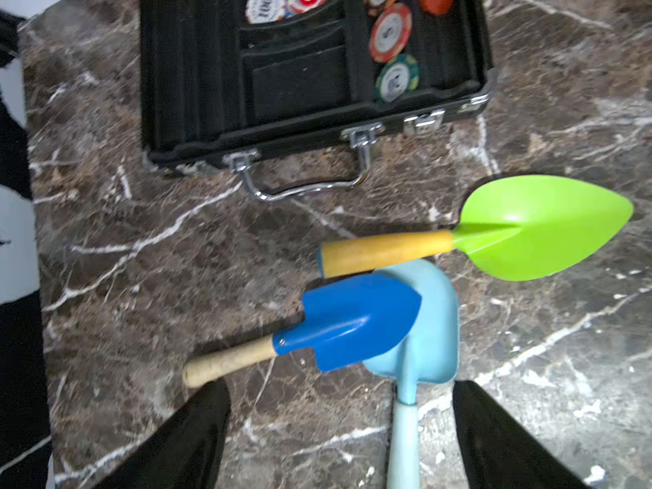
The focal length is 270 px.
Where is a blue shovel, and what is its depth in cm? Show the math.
Location: (360, 311)
Opposite edges: (183, 371), (420, 300)
Size in the image = √((420 - 183)² + (371 - 300)²) = 247 px
Actual size ≈ 20.5 cm
Depth = focal length × actual size / size in the image = 270 × 20.5 / 247 = 22.4 cm
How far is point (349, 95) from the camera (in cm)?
23.0
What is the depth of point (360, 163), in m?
0.219
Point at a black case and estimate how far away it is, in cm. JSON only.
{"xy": [254, 92], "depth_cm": 25.9}
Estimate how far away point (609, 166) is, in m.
0.201
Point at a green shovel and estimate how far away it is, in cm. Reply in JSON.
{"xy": [534, 221], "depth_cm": 20.5}
